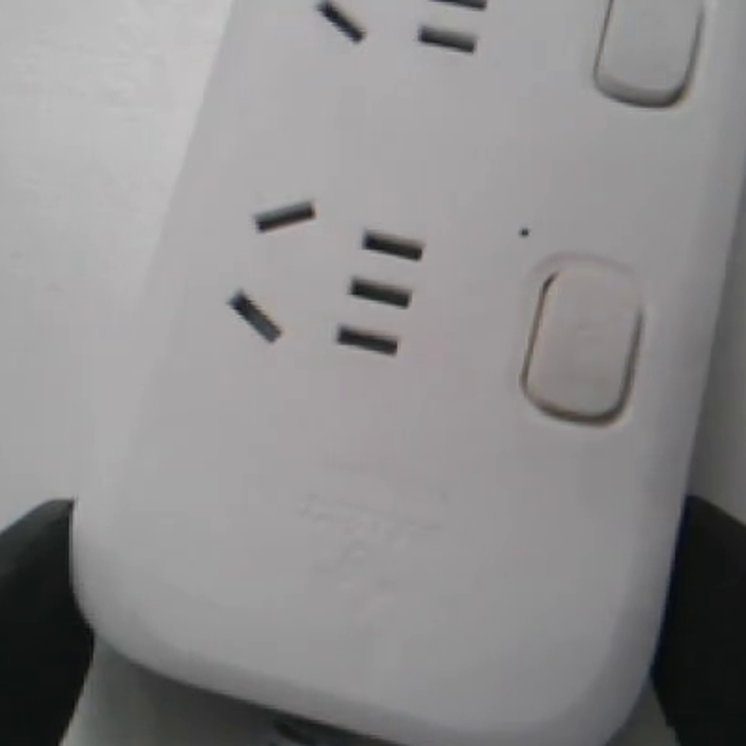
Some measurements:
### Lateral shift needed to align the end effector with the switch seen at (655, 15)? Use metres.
Looks like 0.037 m to the right.

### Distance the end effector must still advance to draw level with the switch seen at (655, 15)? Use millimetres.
The switch seen at (655, 15) is 29 mm ahead.

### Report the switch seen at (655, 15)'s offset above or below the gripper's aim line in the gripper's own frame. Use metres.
Move 0.071 m up.

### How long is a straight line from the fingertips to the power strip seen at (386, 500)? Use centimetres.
2.1 cm, roughly.

